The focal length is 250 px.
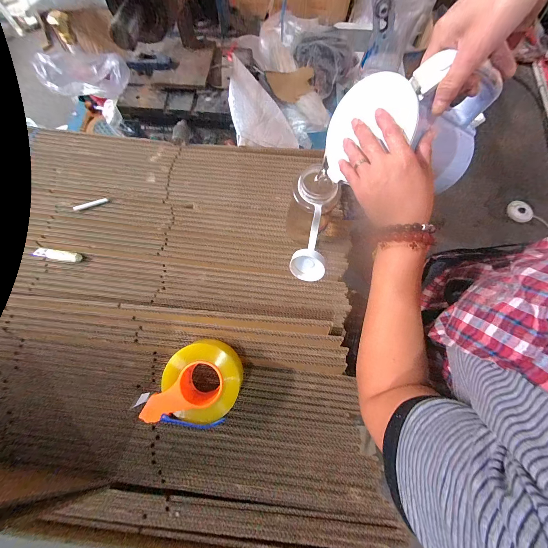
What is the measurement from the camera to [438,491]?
0.175 m

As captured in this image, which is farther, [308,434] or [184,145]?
[184,145]

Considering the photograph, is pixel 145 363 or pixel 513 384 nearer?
pixel 513 384

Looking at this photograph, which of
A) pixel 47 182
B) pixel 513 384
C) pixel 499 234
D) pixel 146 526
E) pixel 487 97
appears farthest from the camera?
pixel 499 234

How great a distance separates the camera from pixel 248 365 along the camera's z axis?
0.516 meters

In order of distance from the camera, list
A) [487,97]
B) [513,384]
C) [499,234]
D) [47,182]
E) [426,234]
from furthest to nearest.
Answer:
[499,234]
[47,182]
[487,97]
[426,234]
[513,384]

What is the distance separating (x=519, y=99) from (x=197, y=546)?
9.208ft

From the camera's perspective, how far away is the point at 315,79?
82.2cm

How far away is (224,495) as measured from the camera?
1.481ft

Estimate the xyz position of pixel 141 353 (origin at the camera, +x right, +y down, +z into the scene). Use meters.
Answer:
(-0.278, 0.166, 0.521)

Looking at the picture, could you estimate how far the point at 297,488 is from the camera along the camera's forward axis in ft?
1.493

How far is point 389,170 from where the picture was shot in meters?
0.284

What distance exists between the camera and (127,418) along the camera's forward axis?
48.8 centimetres

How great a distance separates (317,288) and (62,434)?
1.904ft

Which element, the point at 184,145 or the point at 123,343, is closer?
the point at 123,343

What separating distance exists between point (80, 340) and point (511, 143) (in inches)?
97.99

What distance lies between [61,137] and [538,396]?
39.19 inches

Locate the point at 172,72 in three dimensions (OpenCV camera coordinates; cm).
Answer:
(-26.2, -52.1, 64.3)

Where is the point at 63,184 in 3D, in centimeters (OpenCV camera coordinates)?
(-53.3, -22.7, 62.9)

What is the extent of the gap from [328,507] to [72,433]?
19.60 inches

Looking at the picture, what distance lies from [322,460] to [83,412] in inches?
18.75

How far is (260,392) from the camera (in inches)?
19.76

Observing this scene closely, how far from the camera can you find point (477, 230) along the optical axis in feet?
4.898
